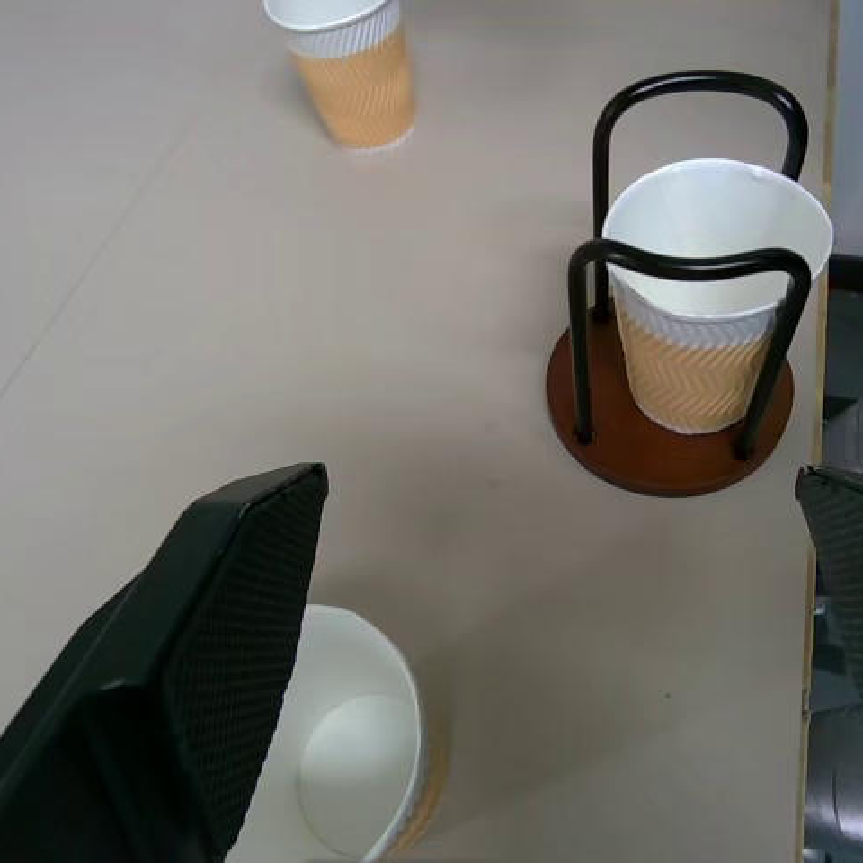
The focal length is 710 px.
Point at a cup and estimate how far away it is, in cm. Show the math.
Position in the image: (347, 44)
Opposite edges: (303, 77), (408, 61)
Apparent size = √((408 - 303)² + (77 - 61)²) = 106 px
Physical size ≈ 5.7 cm
Distance from the camera = focal length × physical size / apparent size = 710 × 5.7 / 106 = 38.2 cm
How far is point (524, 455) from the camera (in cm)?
31.0
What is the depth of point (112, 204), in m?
0.43
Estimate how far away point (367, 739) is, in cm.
25.7
